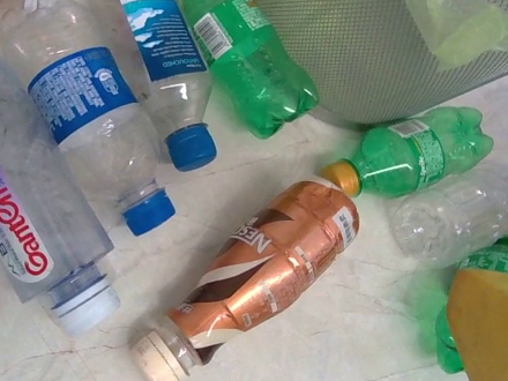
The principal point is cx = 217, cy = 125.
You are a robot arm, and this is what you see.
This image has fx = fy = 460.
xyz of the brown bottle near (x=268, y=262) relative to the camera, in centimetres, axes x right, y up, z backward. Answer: (3.0, -8.2, -27.1)
